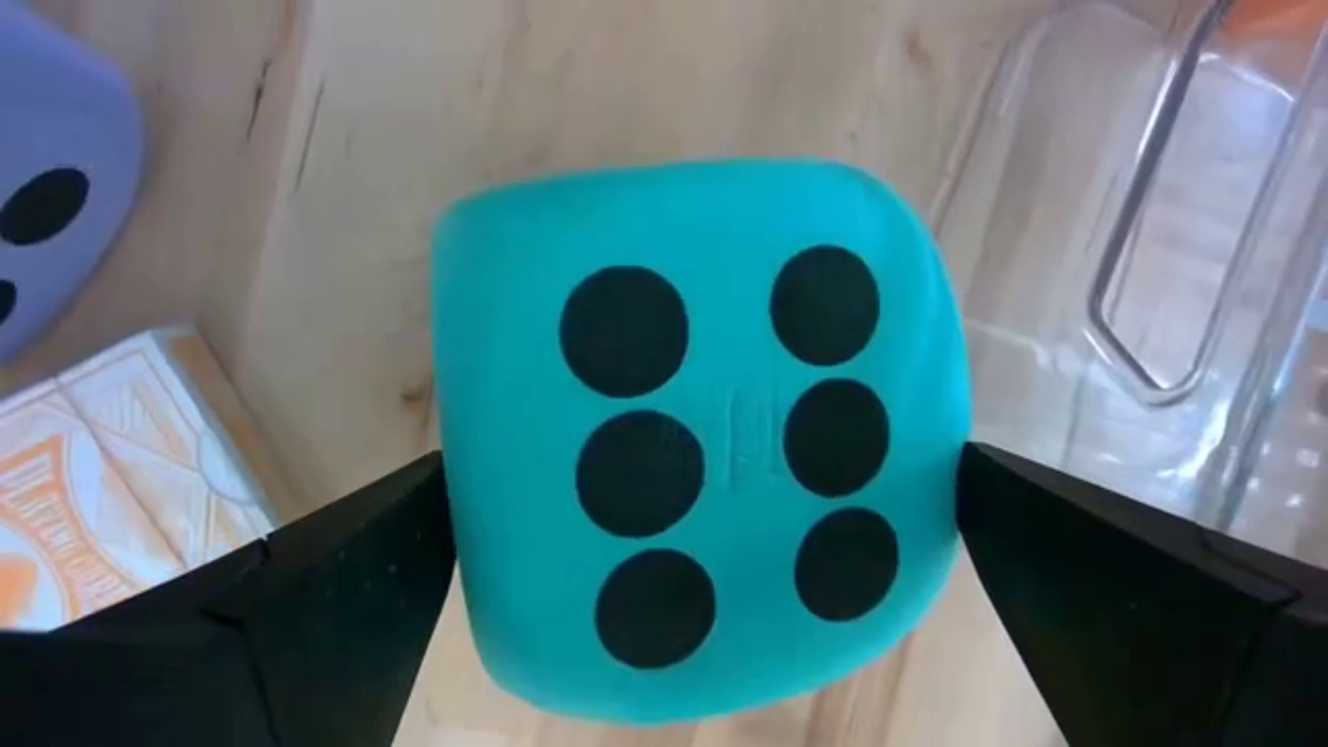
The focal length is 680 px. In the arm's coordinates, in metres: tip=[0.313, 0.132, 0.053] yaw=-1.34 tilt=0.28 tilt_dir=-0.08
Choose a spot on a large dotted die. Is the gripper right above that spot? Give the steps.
Large dotted die: pixel (702, 380)
Spot straight below the gripper: (725, 485)
Error right in the image ≈ -0.007 m
Error up in the image ≈ 0.018 m
Image right, in the arm's axes = (cos(yaw), sin(yaw)) = (cos(-1.34), sin(-1.34)) = (0.229, -0.973)
Image up, in the arm's axes = (-sin(yaw), cos(yaw)) = (0.973, 0.229)
Move = error right * image right + error up * image up = -0.007 * (0.229, -0.973) + 0.018 * (0.973, 0.229) = (0.016, 0.011) m
New position = tip + move = (0.313, 0.132) + (0.016, 0.011) = (0.329, 0.143) m
Distance to move = sqrt(0.016^2 + 0.011^2) = 0.019 m
Lined up (within 0.02 m)? 0.019 < 0.02, so yes
